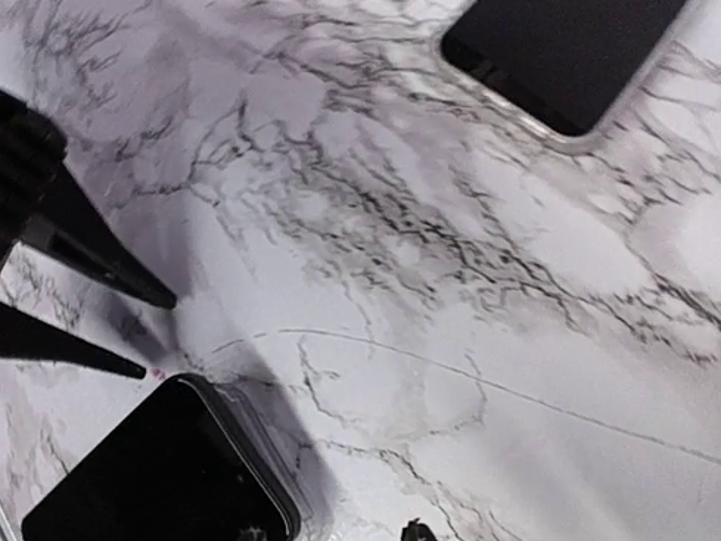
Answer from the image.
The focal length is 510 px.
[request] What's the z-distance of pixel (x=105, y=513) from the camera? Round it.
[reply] 17cm
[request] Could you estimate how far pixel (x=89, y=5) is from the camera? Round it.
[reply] 28cm
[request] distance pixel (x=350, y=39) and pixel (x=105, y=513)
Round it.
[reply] 22cm
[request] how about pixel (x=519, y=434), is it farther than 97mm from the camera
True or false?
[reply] true
